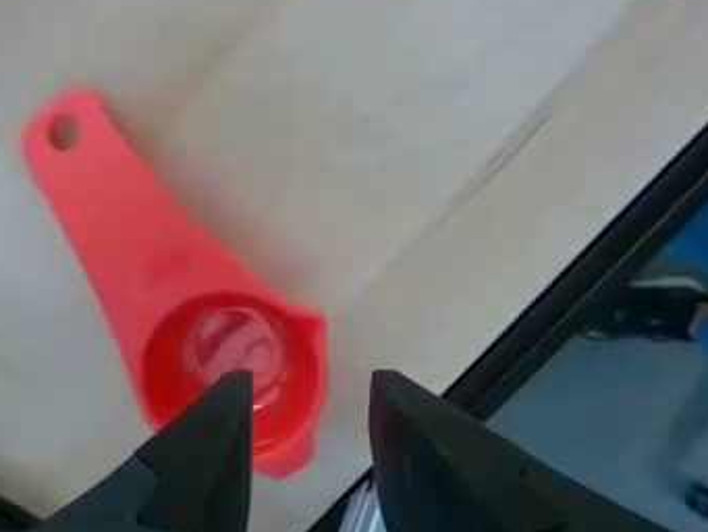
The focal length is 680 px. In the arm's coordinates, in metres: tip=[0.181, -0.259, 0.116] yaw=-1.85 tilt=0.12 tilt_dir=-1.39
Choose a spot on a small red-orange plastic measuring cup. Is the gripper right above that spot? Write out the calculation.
Small red-orange plastic measuring cup: at (181, 308)
Spot straight below the gripper: (247, 232)
Offset right in the picture ≈ -0.023 m
Offset up in the picture ≈ -0.018 m
Picture right, in the arm's axes = (cos(yaw), sin(yaw)) = (cos(-1.85), sin(-1.85)) = (-0.276, -0.961)
Picture up, in the arm's axes = (-sin(yaw), cos(yaw)) = (0.961, -0.276)
Move = offset right × picture right + offset up × picture up = -0.023 × (-0.276, -0.961) + (-0.018) × (0.961, -0.276) = (-0.011, 0.027) m
New position = tip + move = (0.181, -0.259) + (-0.011, 0.027) = (0.170, -0.232) m
Distance to move = √((-0.011)² + 0.027²) = 0.029 m
Lined up (within 0.02 m)? 0.029 ≥ 0.02, so no
